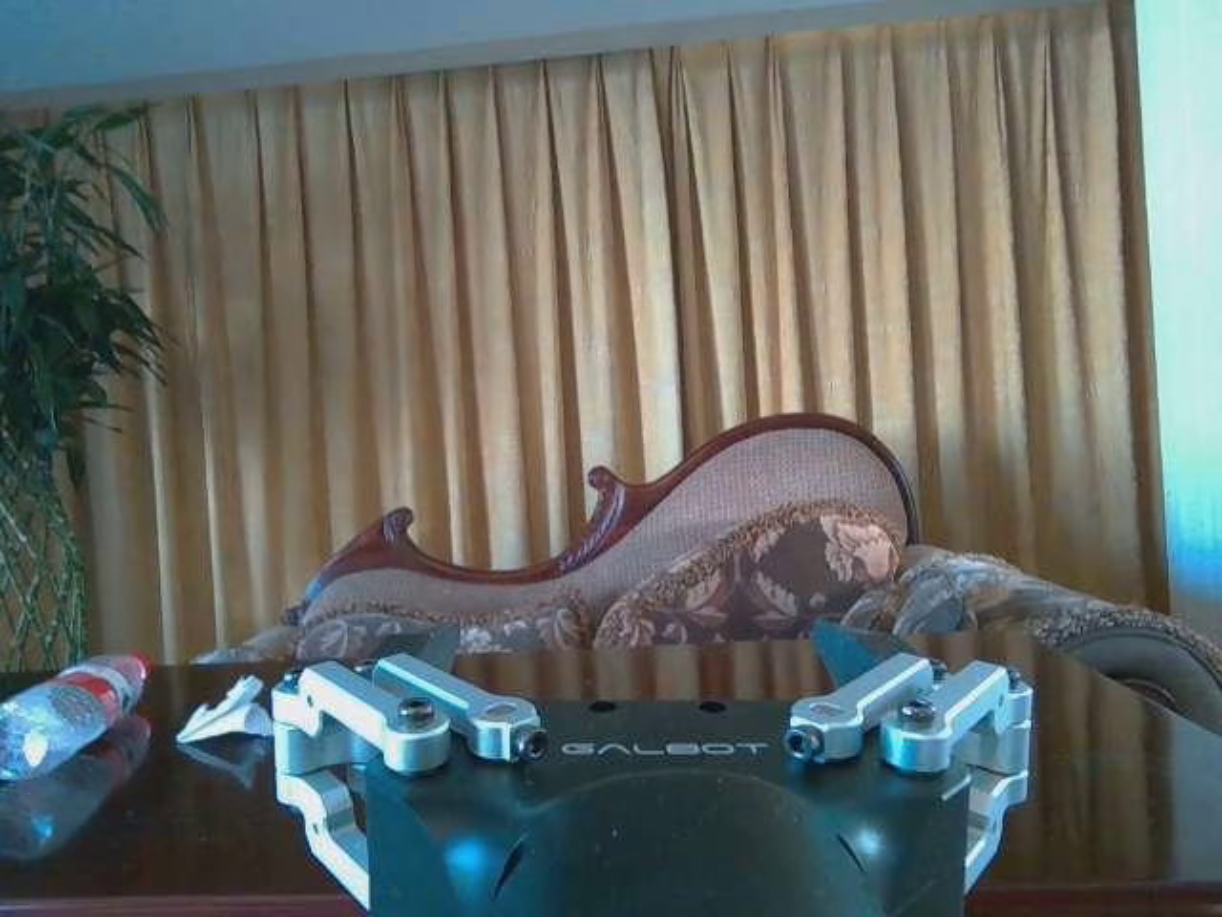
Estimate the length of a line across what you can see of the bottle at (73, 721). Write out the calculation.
Physical span ≈ 6.2 cm
Endpoints: (52, 679), (86, 746)
Apparent span = sqrt((86 - 52)^2 + (746 - 679)^2) = 75 px
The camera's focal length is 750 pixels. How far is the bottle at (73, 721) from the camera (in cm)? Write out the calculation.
Depth = focal length * physical span / apparent span = 750 * 6.2 / 75 = 62.0 cm
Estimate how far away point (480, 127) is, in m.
2.55
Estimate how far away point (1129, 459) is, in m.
2.43
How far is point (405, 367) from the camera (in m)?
2.59
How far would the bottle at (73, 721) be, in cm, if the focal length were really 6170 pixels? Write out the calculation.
Depth = focal length * physical span / apparent span = 6170 * 6.2 / 75 = 510.1 cm
